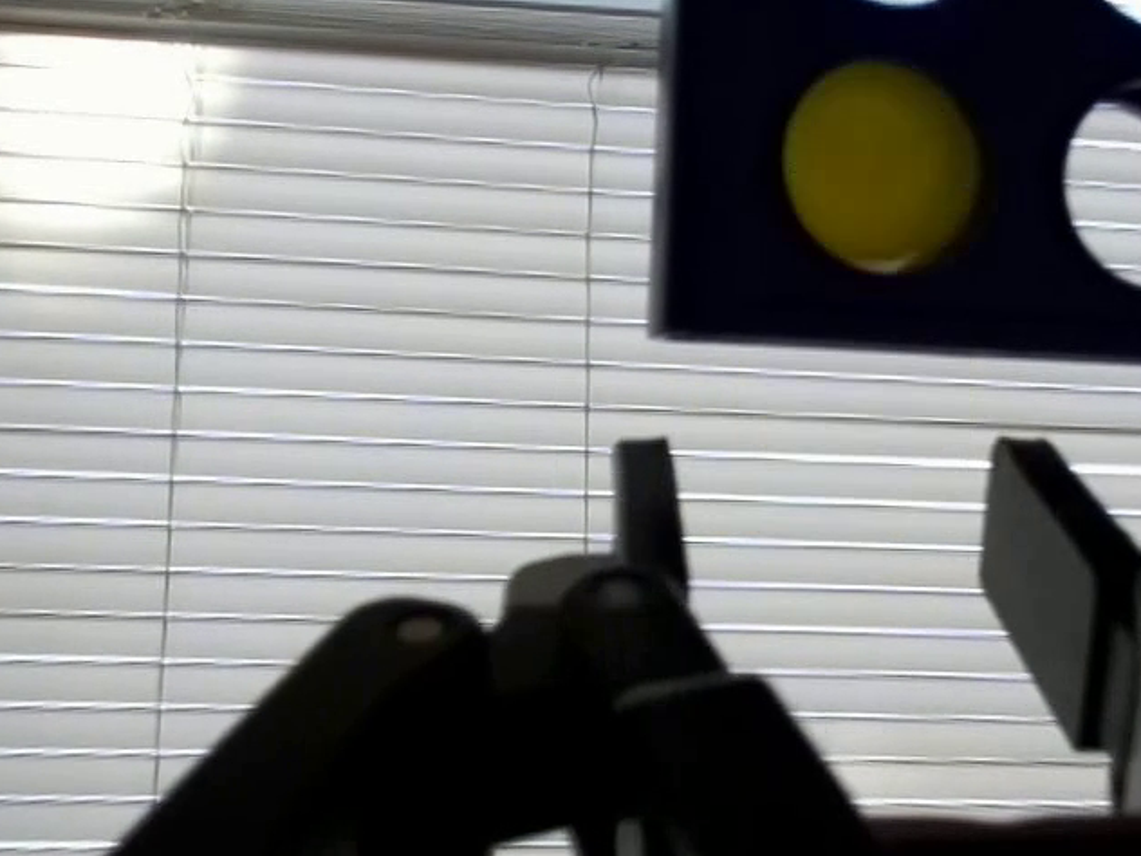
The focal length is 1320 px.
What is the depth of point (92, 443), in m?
0.61
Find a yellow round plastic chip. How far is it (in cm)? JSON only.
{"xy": [878, 132], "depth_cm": 15.8}
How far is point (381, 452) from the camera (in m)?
0.62
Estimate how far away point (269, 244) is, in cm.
62.0
